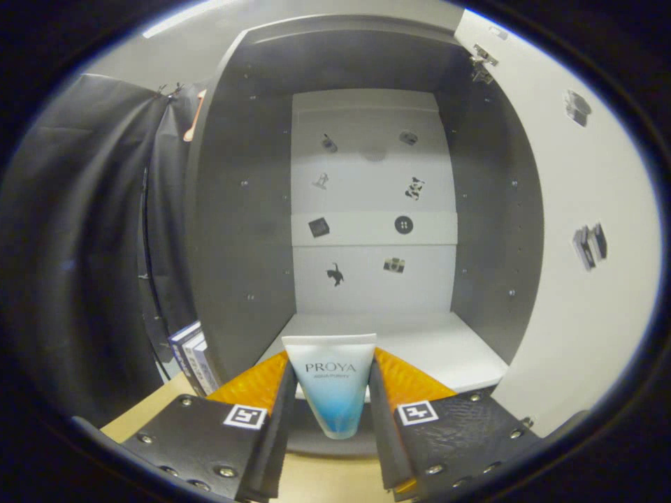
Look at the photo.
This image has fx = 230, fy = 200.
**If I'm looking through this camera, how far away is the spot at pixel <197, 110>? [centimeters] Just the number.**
60.3

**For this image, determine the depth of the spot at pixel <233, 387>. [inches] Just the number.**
3.1

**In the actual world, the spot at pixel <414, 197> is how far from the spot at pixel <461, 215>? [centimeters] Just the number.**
11.1

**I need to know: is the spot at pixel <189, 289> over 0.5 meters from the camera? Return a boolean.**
True

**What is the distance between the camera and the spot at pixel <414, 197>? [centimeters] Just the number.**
46.6

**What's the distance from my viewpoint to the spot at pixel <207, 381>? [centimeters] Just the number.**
44.2

